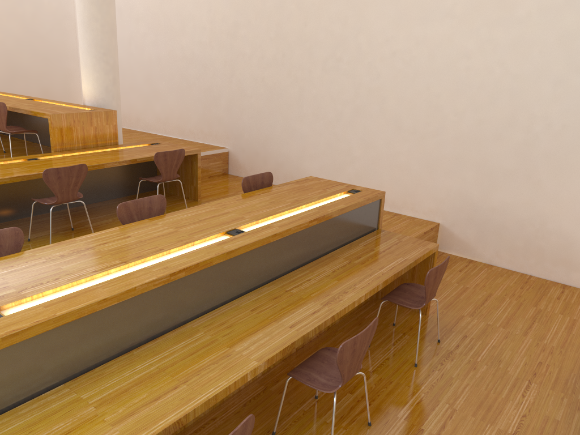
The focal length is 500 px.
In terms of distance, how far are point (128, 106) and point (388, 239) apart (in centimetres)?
587

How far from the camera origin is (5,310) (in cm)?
206

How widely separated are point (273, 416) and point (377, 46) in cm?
408

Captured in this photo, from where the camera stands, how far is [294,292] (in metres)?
2.99

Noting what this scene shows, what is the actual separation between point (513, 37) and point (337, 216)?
8.40 feet

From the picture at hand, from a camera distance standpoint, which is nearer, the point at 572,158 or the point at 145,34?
the point at 572,158

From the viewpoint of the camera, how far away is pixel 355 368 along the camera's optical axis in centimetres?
254

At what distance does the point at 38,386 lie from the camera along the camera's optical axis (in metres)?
2.01

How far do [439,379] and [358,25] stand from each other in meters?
3.89

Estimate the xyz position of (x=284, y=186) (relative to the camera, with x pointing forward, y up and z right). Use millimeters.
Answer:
(4187, 262, -45)

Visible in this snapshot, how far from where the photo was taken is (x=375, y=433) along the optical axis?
9.01ft

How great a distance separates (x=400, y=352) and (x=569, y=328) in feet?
4.94

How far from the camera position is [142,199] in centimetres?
332

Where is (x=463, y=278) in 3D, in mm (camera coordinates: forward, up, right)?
(4801, -587, 1659)

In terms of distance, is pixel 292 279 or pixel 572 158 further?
pixel 572 158

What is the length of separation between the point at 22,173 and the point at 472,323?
3.86 metres

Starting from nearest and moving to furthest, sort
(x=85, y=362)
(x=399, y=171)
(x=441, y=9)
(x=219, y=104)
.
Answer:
(x=85, y=362) → (x=441, y=9) → (x=399, y=171) → (x=219, y=104)

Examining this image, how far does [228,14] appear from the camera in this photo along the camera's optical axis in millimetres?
6588

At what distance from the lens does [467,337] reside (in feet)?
12.4

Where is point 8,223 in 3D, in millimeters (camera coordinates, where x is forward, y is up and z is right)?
(4783, -57, -2683)

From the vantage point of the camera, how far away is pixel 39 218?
4.97 m

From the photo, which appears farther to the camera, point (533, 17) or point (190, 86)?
point (190, 86)

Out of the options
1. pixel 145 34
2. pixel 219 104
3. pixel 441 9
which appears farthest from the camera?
pixel 145 34
